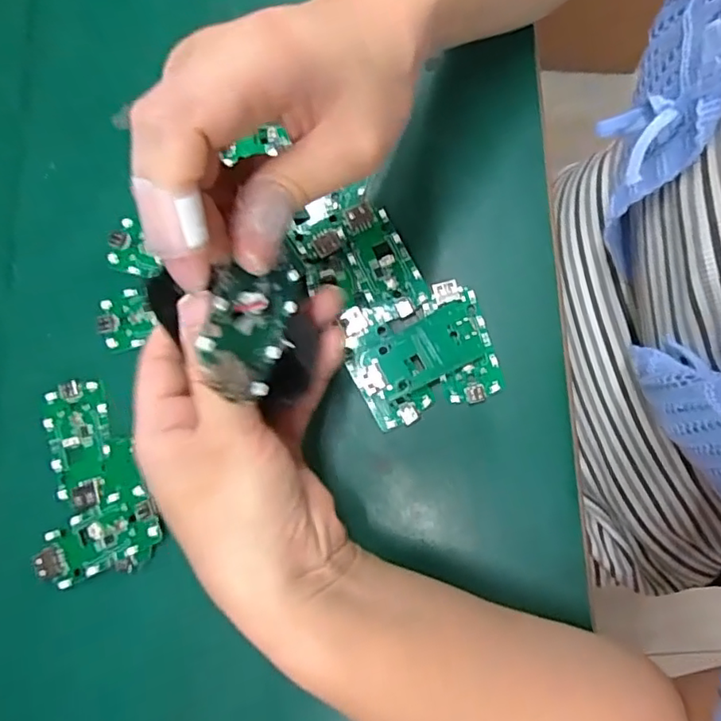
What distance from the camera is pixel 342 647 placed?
0.19m

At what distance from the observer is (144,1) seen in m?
0.36

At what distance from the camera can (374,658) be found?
193 mm

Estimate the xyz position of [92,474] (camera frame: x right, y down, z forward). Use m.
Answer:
(-0.133, 0.058, 0.307)

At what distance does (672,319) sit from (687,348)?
17mm

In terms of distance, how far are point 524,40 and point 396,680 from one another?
12.13 inches

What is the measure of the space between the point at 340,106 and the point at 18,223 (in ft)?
0.79

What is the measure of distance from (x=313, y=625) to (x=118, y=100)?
1.024ft

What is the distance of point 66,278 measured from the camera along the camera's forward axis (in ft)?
1.08

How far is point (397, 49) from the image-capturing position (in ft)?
0.61

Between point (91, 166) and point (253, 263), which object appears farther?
point (91, 166)

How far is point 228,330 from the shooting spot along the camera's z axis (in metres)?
0.19

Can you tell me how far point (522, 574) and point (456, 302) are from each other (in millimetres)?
141

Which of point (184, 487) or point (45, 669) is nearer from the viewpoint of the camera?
point (184, 487)

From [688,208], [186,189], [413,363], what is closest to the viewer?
[186,189]

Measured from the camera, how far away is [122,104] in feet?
1.14

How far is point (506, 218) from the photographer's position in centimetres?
32.9

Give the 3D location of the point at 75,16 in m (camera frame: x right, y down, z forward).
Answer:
(-0.166, -0.204, 0.357)

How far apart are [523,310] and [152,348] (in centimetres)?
20.5

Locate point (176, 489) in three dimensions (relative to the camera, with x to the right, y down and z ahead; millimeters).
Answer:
(-59, 42, 196)

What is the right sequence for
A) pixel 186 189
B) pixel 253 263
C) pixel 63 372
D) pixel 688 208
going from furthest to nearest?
pixel 63 372, pixel 688 208, pixel 253 263, pixel 186 189

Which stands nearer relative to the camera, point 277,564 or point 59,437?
point 277,564

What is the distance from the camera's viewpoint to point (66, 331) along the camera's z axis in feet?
1.06
